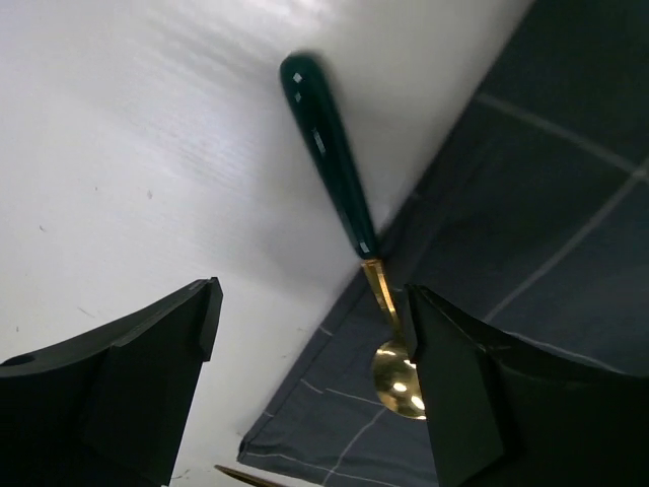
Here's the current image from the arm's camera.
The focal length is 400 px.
Hey, is the green-handled gold spoon at (305,85) within 47 millimeters of your fingertips right now?
Answer: No.
